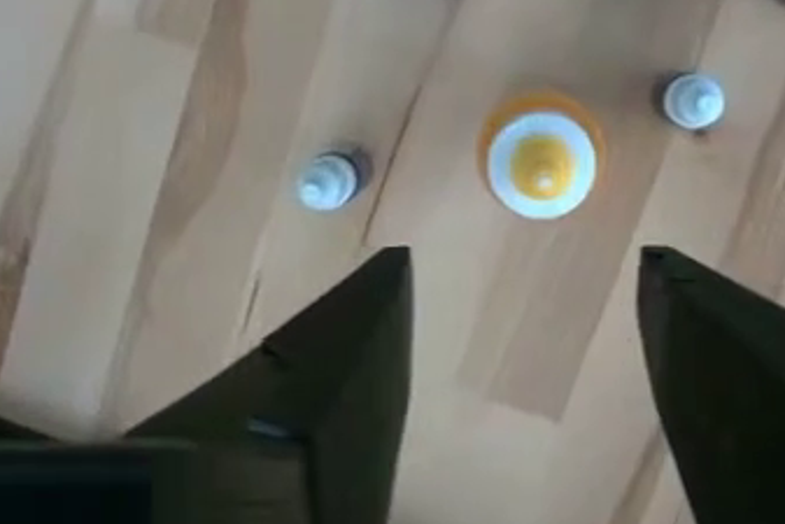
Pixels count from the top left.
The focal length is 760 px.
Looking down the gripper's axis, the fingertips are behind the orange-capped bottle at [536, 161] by 3.0 inches.
